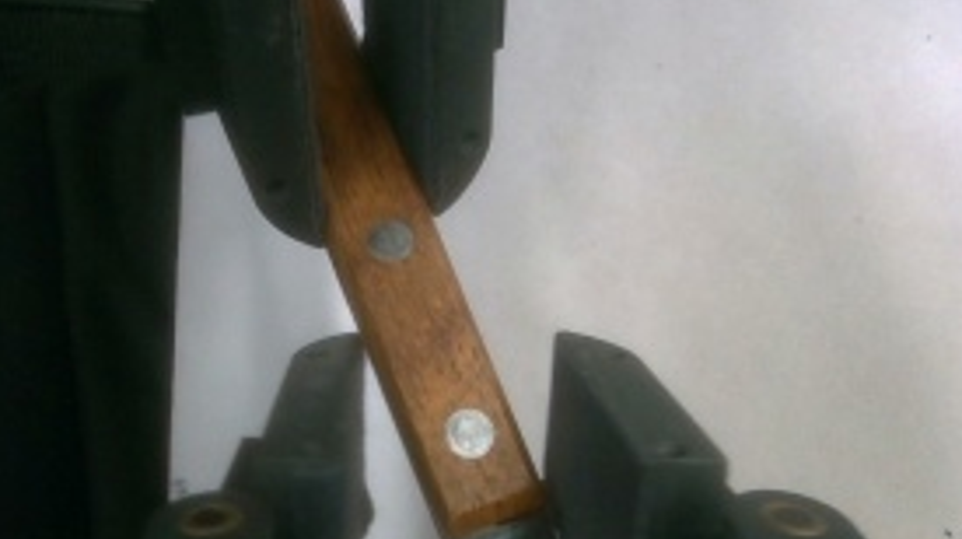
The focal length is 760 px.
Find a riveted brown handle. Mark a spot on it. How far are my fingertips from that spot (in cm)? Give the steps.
Where the fingertips would meet: pixel (450, 388), depth ≈ 11.2 cm
Riveted brown handle: pixel (432, 358), depth ≈ 9.1 cm
Forward = object depth − fingertip depth = 9.1 − 11.2 = -2.1 cm
Right of the fingertips ≈ -0.4 cm
Down from the fingertips ≈ -0.5 cm
Total distance = √(forward² + right² + down²) = √((-2.1)² + (-0.4)² + (-0.5)²) = 2.2 cm
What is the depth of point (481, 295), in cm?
15.2
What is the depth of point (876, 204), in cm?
16.5
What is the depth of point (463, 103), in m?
0.095
